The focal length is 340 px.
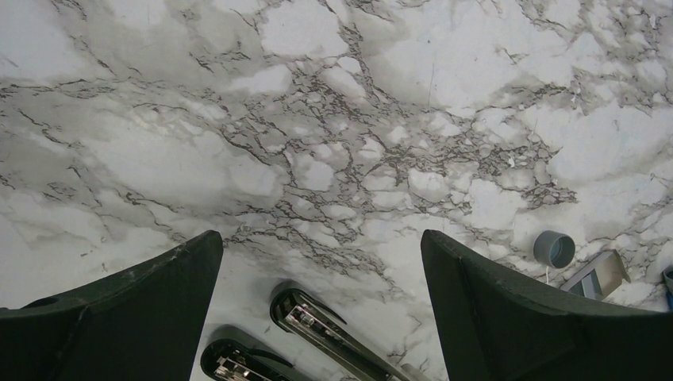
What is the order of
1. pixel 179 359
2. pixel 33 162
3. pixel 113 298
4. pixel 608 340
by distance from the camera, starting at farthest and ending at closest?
pixel 33 162, pixel 179 359, pixel 113 298, pixel 608 340

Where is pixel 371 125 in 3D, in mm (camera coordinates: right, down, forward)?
(24, -50, 253)

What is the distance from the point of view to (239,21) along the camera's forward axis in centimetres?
21.6

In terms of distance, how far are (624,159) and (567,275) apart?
0.128 meters

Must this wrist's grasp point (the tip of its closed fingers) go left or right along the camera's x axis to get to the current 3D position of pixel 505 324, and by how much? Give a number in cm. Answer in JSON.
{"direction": "right", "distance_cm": 4.6}

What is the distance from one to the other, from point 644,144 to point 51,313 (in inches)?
18.27

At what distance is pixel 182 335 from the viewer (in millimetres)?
110

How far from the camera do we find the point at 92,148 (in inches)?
7.93

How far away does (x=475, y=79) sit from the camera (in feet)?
0.898

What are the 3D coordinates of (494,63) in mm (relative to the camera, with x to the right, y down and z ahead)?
(126, -106, 277)

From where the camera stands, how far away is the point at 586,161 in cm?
32.3

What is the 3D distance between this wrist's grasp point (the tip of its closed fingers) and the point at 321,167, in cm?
10.3

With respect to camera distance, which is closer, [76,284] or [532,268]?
[76,284]

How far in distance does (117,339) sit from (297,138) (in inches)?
6.97

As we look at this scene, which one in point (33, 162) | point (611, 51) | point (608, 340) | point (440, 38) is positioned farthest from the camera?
point (611, 51)

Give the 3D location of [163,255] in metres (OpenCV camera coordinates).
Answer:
(-0.056, 0.019, 0.108)

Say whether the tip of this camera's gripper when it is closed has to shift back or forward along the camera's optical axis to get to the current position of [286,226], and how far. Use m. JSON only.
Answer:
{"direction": "forward", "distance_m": 0.094}

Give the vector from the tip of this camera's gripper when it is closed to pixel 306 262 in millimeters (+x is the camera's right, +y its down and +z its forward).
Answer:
(-17, 31, 102)

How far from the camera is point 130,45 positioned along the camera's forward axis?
0.200 metres

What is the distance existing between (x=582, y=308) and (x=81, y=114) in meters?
0.247

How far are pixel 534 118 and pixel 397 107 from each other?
0.133 metres

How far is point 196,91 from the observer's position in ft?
0.702

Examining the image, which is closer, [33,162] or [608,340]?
[608,340]

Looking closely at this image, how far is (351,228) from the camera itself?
259 mm

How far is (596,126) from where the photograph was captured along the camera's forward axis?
32.1 centimetres

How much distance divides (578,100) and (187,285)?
1.157 ft

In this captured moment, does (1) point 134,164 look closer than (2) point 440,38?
Yes
